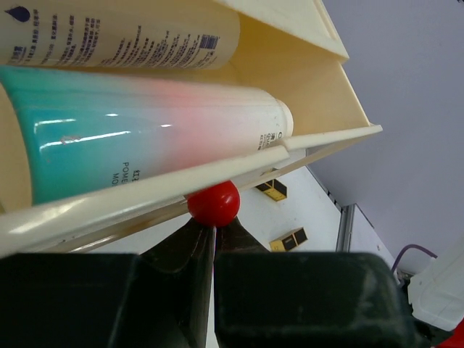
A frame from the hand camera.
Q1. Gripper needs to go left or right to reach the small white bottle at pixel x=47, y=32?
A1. Left

